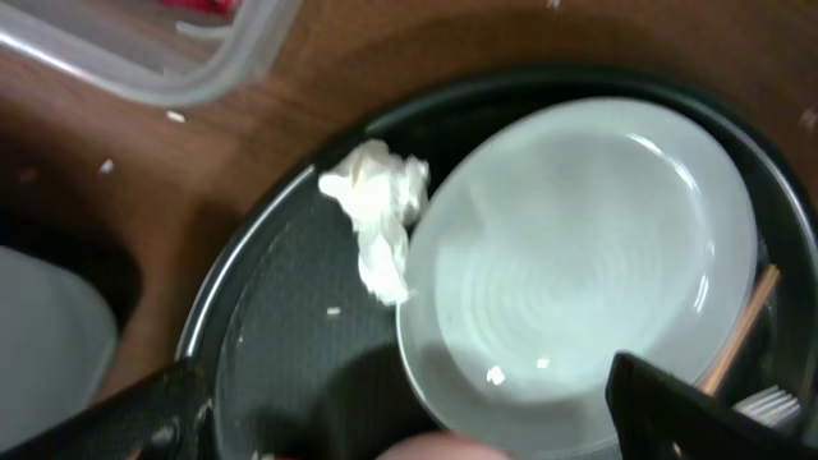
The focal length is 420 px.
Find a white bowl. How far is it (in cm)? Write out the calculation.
Pixel: (580, 261)
Edges: (421, 398), (725, 152)
Apparent size = sqrt((725 - 421)**2 + (398 - 152)**2) = 391 px
Actual size ~ 19.2 cm
Distance from the camera = focal length * actual size / apparent size = 420 * 19.2 / 391 = 20.6 cm
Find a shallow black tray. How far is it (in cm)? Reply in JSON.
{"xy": [313, 400], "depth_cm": 21.6}
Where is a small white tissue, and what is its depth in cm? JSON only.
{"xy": [376, 183], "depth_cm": 15.8}
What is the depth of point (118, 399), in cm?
7.1
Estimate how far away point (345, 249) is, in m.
0.197
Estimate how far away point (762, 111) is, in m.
0.222
